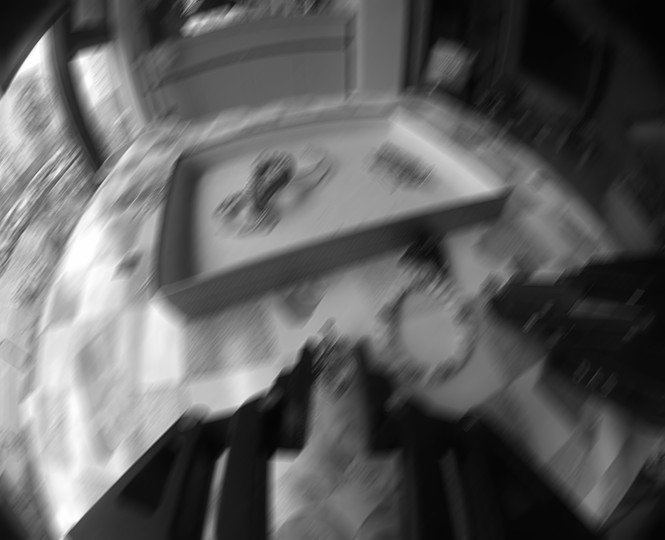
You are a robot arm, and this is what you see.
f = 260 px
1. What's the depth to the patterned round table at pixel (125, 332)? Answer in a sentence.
From where the picture was taken, the patterned round table at pixel (125, 332) is about 14.4 centimetres away.
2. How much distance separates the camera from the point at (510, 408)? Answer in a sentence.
The point at (510, 408) is at a depth of 11.6 centimetres.
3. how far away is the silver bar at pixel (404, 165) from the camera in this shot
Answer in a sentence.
The silver bar at pixel (404, 165) appears at a camera distance of 23.1 centimetres.
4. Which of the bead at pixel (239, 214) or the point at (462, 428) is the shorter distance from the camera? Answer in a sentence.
Looking at the bead at pixel (239, 214) and the point at (462, 428), the camera sits closer to the point at (462, 428).
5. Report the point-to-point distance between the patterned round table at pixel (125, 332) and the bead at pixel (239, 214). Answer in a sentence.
Measured point to point, the patterned round table at pixel (125, 332) and the bead at pixel (239, 214) are 14.0 centimetres apart.
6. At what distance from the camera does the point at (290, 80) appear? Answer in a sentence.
The range from the camera to the point at (290, 80) is 107.7 centimetres.
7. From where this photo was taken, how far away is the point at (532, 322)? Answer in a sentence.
The range from the camera to the point at (532, 322) is 11.0 centimetres.
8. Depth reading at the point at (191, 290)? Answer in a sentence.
The point at (191, 290) sits 13.2 centimetres from the camera.
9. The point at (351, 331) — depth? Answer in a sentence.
The image puts the point at (351, 331) at a depth of 15.2 centimetres.
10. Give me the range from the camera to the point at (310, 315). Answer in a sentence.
The point at (310, 315) sits 15.7 centimetres from the camera.
